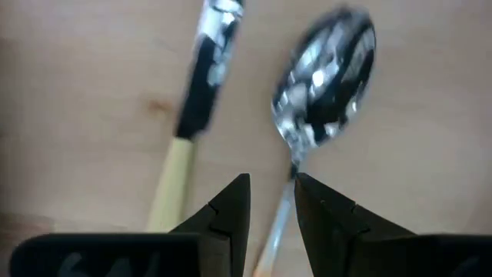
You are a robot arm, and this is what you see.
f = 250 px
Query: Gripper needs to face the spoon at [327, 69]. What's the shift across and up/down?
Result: right 0.028 m, up 0.045 m
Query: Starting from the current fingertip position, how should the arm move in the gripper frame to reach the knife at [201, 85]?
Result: left 0.035 m, up 0.037 m, forward 0.037 m
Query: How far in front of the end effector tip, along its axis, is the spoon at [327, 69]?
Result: 0.028 m
